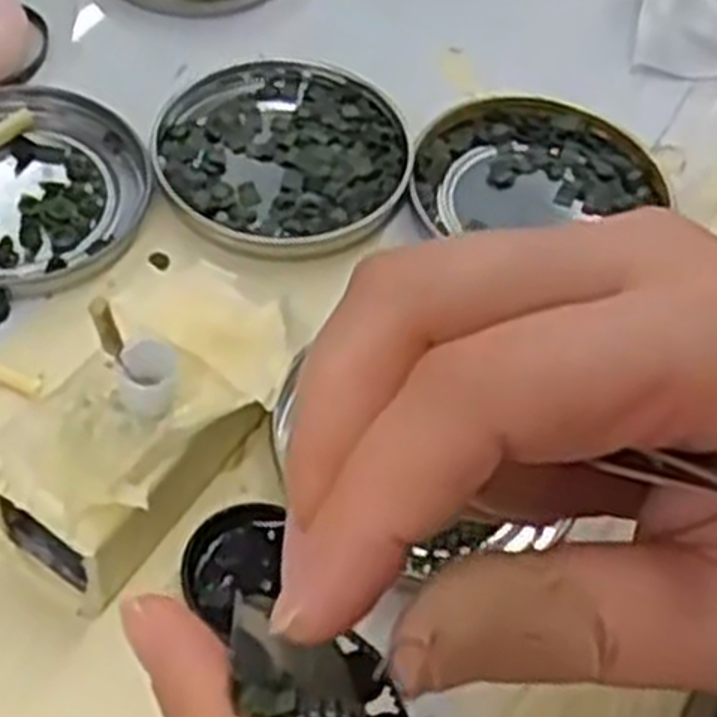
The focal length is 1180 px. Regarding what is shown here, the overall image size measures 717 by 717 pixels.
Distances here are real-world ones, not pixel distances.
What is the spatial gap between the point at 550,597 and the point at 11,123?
258 mm

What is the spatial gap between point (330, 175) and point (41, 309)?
9.9cm

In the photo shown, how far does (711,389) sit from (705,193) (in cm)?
23.2

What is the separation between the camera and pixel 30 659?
270mm

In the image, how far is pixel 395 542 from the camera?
0.165 meters

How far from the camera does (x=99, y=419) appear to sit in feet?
0.887

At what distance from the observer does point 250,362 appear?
28.4cm

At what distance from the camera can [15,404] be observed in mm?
306

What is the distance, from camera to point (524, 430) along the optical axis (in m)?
0.163

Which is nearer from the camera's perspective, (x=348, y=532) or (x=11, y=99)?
(x=348, y=532)

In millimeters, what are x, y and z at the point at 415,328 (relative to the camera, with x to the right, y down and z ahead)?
(8, -5, 176)

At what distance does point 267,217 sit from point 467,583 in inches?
8.15

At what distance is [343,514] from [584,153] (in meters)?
0.246

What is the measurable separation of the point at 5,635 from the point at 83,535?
0.038 meters

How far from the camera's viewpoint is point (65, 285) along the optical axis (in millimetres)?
329

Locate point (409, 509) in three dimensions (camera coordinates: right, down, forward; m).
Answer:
(0.007, 0.020, 0.163)

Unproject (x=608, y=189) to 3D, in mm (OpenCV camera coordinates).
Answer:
(77, -53, 375)

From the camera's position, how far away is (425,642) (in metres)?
0.161

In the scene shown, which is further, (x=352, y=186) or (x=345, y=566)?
(x=352, y=186)

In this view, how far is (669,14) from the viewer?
411mm

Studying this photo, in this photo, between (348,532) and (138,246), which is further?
(138,246)
